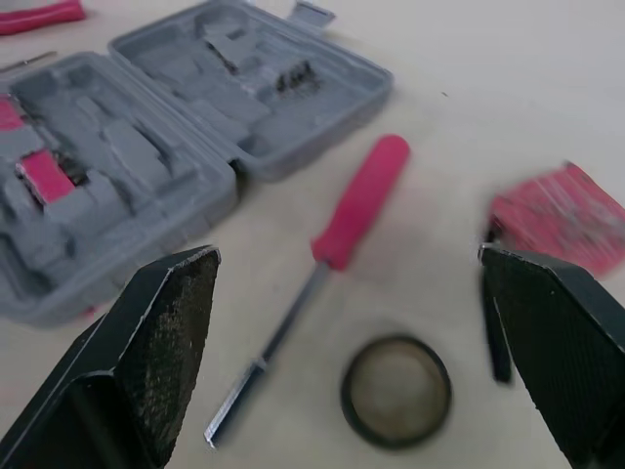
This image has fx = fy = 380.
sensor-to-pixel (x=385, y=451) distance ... 6 in
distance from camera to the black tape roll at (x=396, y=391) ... 6 in
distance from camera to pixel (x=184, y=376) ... 3 in
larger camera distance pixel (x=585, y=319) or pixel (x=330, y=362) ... pixel (x=330, y=362)
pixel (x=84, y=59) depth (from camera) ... 11 in
